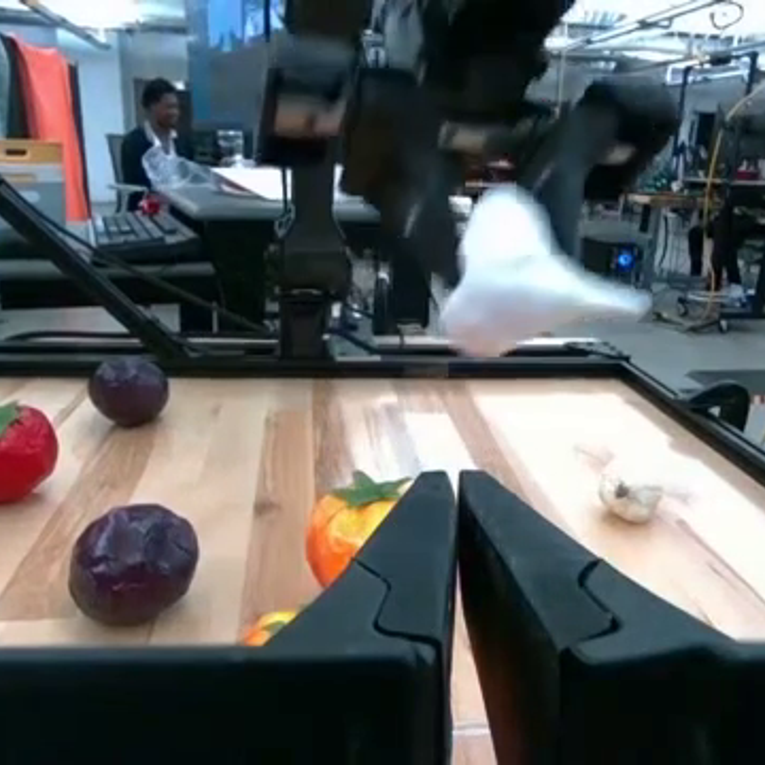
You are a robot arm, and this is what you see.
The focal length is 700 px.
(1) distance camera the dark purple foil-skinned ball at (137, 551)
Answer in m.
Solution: 0.359 m
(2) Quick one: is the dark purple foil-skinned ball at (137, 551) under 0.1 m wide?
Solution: yep
